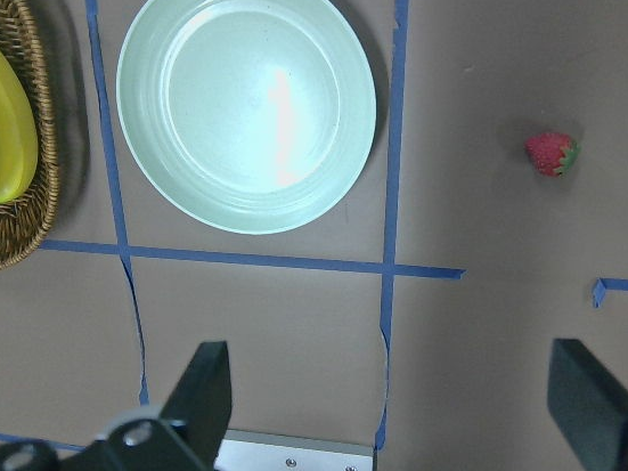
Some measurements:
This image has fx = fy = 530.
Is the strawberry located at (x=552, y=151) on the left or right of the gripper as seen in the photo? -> Measured against the claw, the strawberry located at (x=552, y=151) lies right.
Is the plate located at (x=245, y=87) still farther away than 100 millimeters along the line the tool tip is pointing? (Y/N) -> Y.
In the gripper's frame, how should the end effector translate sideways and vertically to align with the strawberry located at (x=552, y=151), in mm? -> To line the gripper up with the strawberry located at (x=552, y=151) in its own frame, it should move 124 millimeters to the right and 43 millimeters up.
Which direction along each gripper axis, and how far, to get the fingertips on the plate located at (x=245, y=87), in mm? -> The hand-frame displacement from the fingertips to the plate located at (x=245, y=87) is 96 millimeters to the left, 88 millimeters up and 265 millimeters forward.
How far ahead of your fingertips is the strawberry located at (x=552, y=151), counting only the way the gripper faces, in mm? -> The gripper's remaining advance to be level with the strawberry located at (x=552, y=151) is 226 millimeters.
